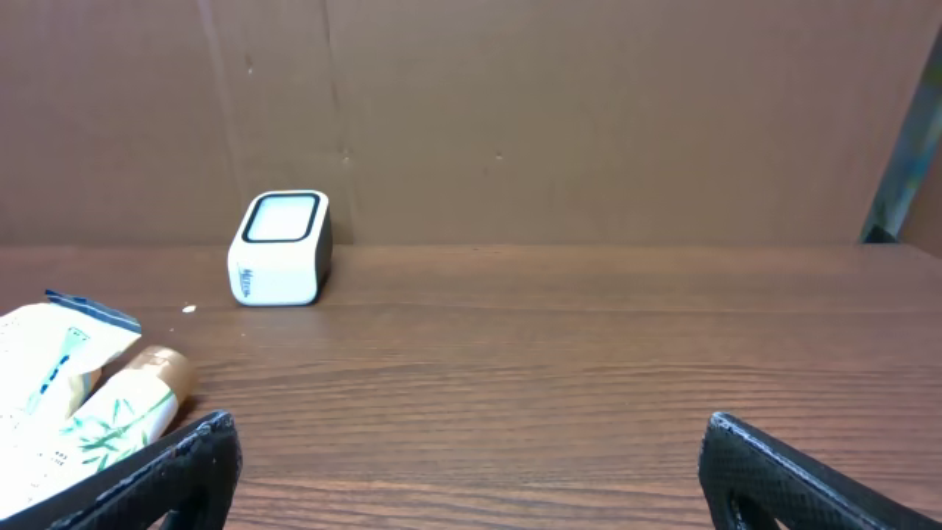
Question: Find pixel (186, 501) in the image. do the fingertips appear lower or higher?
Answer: Higher

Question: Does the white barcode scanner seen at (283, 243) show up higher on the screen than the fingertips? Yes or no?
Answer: Yes

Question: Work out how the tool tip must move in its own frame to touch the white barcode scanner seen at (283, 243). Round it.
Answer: Left by 19 centimeters; down by 11 centimeters; forward by 38 centimeters

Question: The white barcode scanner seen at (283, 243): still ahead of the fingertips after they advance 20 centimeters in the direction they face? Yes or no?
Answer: Yes

